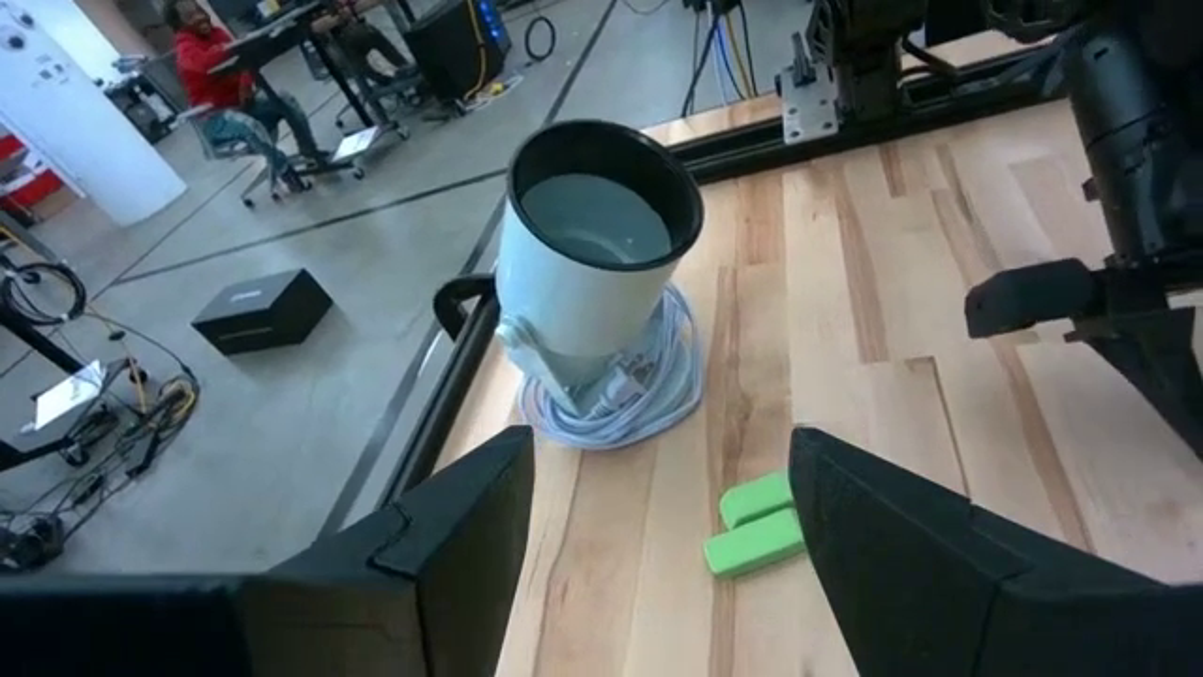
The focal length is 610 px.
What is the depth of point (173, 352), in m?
3.060
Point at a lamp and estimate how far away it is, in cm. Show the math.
Position in the image: (604, 207)
Edges: (597, 446), (600, 121)
Size in pixels = sqrt((600 - 597)^2 + (446 - 121)^2) = 325 px
Physical size ≈ 20.9 cm
Depth = focal length * physical size / size in pixels = 610 * 20.9 / 325 = 39.2 cm
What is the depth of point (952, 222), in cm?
45.6
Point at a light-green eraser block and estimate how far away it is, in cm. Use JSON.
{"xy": [758, 544], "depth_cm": 32.4}
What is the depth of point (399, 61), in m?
4.076
